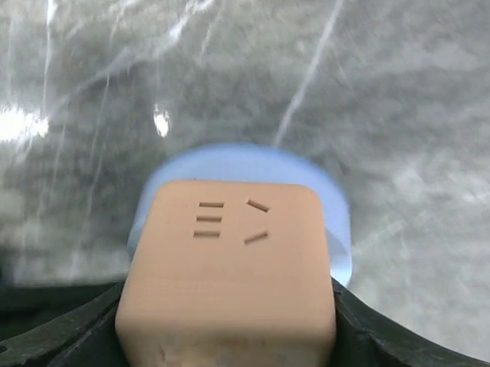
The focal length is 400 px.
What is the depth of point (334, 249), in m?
0.181
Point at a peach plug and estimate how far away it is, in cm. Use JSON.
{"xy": [226, 283], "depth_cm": 10.4}
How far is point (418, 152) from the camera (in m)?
0.194
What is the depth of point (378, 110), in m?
0.182
